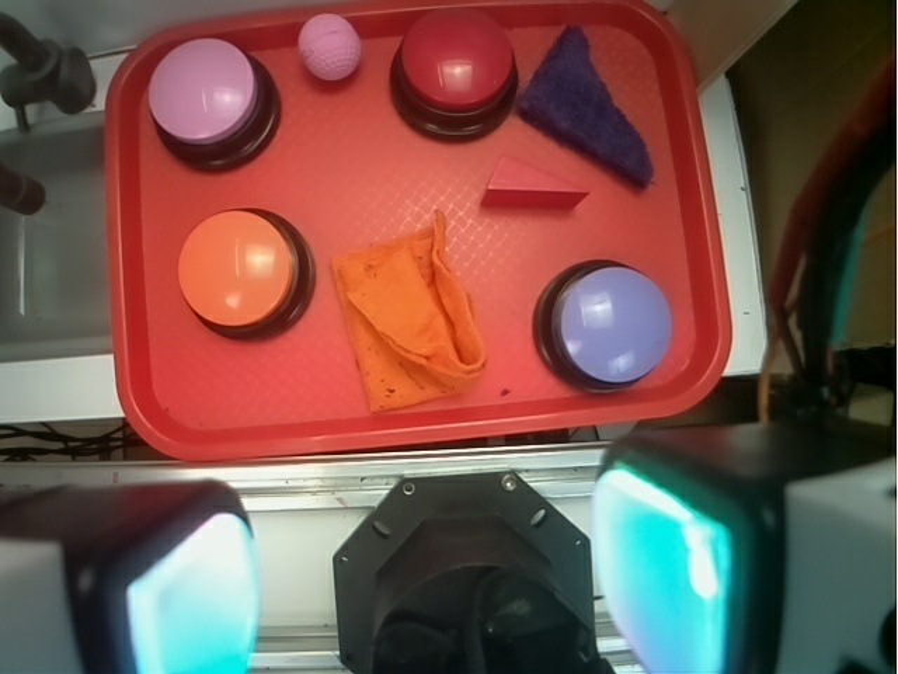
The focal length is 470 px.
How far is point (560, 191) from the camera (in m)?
0.290
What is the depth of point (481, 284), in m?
0.310
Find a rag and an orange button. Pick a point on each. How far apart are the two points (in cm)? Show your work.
Rag: at (407, 320), depth ≈ 28.1 cm
Orange button: at (242, 270), depth ≈ 27.6 cm
Difference in the image plane ≈ 10.4 cm
Depth difference = 28.1 - 27.6 = 0.5 cm
Distance = √(difference in the image plane² + depth difference²) = √(10.4² + 0.5²) = 10.4 cm
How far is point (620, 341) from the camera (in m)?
0.277
